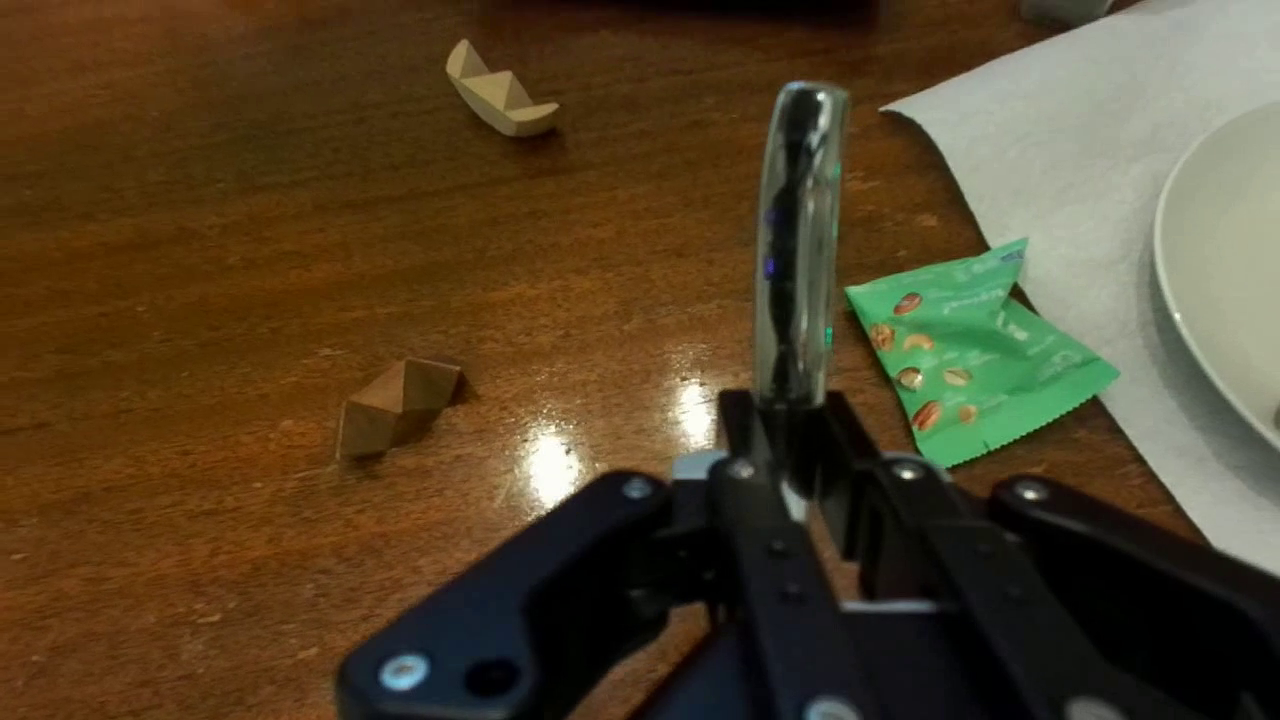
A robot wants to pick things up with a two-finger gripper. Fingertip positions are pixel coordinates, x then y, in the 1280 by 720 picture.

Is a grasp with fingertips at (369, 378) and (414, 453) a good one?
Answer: Yes

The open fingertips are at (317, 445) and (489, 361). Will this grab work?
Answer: Yes

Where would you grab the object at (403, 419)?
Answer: [[366, 371], [425, 458]]

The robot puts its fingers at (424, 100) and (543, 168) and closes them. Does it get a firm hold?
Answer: No

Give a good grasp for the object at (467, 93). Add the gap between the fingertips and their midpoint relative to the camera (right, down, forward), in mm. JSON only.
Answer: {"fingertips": [[473, 132], [532, 84]], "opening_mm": 45, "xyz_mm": [-79, -141, 407]}

